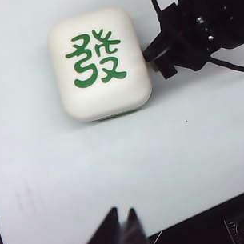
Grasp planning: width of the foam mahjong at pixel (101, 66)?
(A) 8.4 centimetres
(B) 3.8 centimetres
A

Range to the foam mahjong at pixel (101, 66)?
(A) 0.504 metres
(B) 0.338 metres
B

